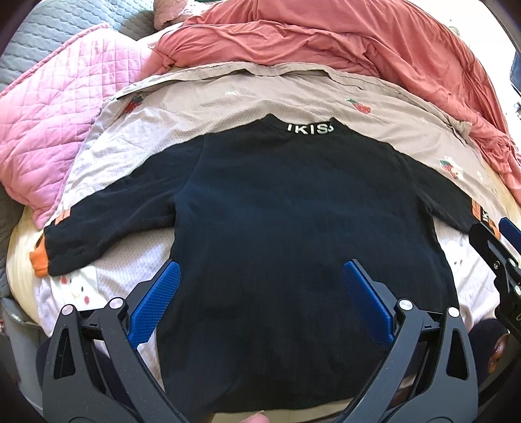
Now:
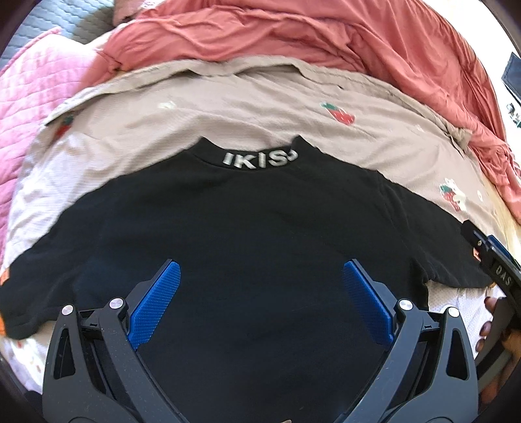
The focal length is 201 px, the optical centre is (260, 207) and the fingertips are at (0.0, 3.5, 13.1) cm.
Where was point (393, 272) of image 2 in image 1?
[403, 200]
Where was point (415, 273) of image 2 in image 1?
[420, 204]
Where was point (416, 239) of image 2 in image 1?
[419, 185]
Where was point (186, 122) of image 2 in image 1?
[254, 103]
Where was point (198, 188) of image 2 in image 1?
[272, 142]
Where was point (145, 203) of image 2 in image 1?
[234, 149]
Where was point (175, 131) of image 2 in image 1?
[247, 109]
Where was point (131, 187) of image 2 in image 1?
[222, 139]
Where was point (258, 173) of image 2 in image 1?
[310, 137]
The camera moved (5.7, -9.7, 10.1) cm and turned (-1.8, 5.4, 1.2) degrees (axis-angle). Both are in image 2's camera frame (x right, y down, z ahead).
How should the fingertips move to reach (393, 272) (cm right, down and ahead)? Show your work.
Same point in image 1: (403, 200)
Lens distortion: too large to triangulate
Estimated depth ≈ 18.8 cm
Right of the camera ≈ 15.6 cm
Down from the camera ≈ 7.6 cm
From the fingertips = (right, down, depth) − fingertips = (15.6, 7.6, 18.8) − (0.0, 3.5, 13.1) = (15.6, 4.1, 5.7) cm
Is that point where the fingertips would close? no
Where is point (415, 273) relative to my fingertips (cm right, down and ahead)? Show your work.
Same point in image 1: (420, 204)
Lens distortion: too large to triangulate
Estimated depth ≈ 18.1 cm
Right of the camera ≈ 19.1 cm
Down from the camera ≈ 8.2 cm
From the fingertips = (right, down, depth) − fingertips = (19.1, 8.2, 18.1) − (0.0, 3.5, 13.1) = (19.1, 4.7, 5.0) cm
Is that point where the fingertips would close? no
